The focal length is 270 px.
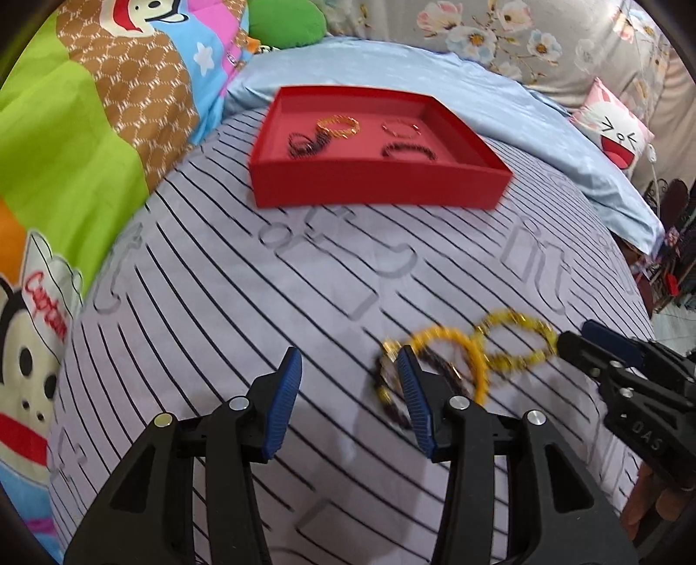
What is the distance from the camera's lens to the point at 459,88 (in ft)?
1.558

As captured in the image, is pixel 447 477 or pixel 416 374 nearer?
pixel 416 374

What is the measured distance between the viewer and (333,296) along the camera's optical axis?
178 mm

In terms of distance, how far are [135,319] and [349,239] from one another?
178mm

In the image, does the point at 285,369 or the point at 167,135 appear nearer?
the point at 285,369

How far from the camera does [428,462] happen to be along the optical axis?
4.83 inches

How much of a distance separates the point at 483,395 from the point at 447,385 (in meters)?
0.079

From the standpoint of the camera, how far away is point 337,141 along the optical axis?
0.299 meters

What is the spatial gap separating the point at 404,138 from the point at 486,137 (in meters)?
0.180

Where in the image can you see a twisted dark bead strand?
(307, 144)

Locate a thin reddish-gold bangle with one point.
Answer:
(400,128)

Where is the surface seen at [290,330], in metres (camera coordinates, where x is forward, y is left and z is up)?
(0.162, 0.036, -0.030)

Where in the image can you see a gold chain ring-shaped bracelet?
(338, 126)

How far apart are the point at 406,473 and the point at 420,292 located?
0.121 m

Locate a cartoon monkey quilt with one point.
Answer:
(87, 131)

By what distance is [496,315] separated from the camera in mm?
175

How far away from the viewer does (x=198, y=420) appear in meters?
0.071

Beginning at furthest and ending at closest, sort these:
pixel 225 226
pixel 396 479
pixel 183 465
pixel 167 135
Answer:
pixel 167 135 → pixel 225 226 → pixel 396 479 → pixel 183 465

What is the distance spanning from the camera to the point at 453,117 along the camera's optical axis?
0.960ft

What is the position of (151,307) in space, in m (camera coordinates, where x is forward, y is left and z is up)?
(0.157, 0.144, -0.018)

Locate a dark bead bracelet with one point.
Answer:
(409, 151)

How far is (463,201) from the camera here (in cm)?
23.5
